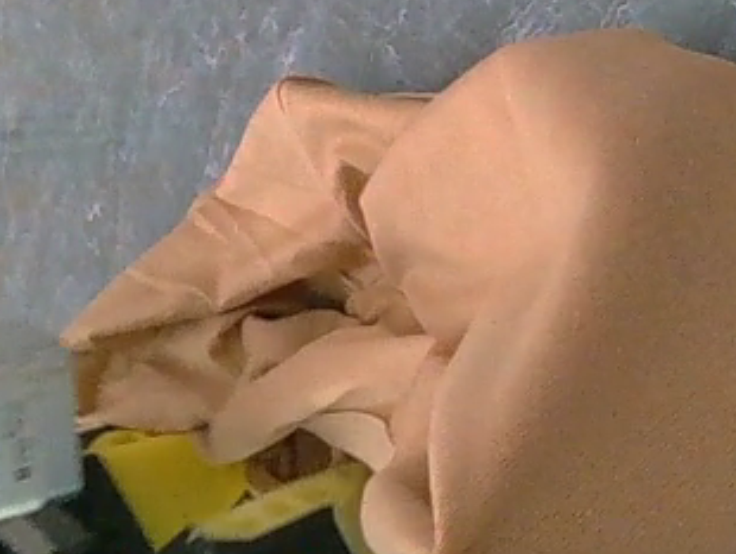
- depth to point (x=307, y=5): 13.6 inches
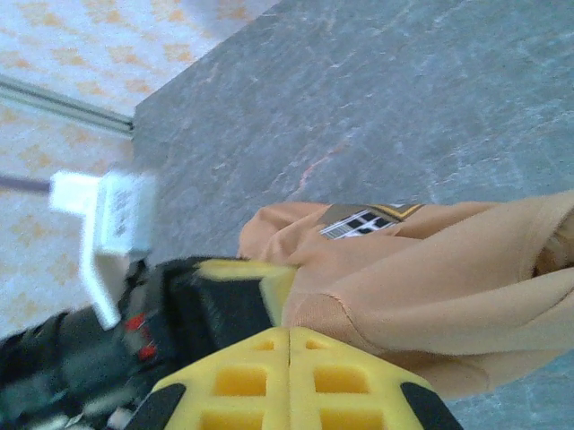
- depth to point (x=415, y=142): 13.7 inches
